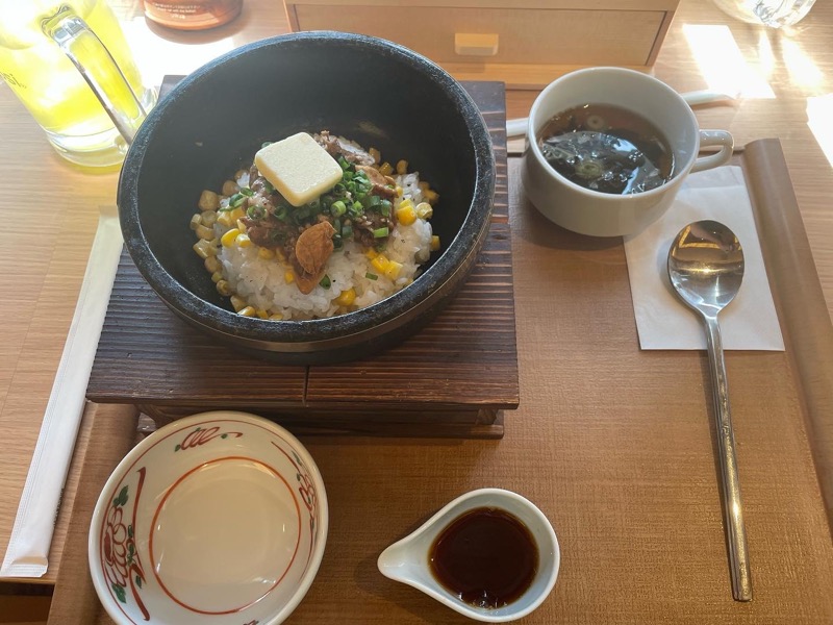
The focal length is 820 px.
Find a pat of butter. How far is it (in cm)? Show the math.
Position in the image: (298, 168)
Endpoints: (255, 154), (338, 181)
Span in pixels = sqrt((338 - 255)^2 + (181 - 154)^2) = 87 px
True span ≈ 4.0 cm
Depth = focal length * true span / span in pixels = 820 * 4.0 / 87 = 37.7 cm
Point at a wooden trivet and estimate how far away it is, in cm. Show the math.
Position in the image: (344, 393)
Endpoints: (87, 390), (512, 327)
Span in pixels = sqrt((512 - 87)^2 + (390 - 327)^2) = 430 px
True span ≈ 19.8 cm
Depth = focal length * true span / span in pixels = 820 * 19.8 / 430 = 37.8 cm
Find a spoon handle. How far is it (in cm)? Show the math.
Position in the image: (729, 466)
Endpoints: (708, 316), (743, 599)
Span in pixels = sqrt((743 - 708)^2 + (599 - 316)^2) = 285 px
True span ≈ 13.6 cm
Depth = focal length * true span / span in pixels = 820 * 13.6 / 285 = 39.1 cm
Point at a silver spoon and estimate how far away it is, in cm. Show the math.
Position in the image: (709, 296)
Endpoints: (700, 221), (743, 599)
Span in pixels = sqrt((743 - 700)^2 + (599 - 221)^2) = 380 px
True span ≈ 20.1 cm
Depth = focal length * true span / span in pixels = 820 * 20.1 / 380 = 43.4 cm
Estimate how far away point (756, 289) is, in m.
0.436
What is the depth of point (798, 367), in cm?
42.1
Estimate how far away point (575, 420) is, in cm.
41.2
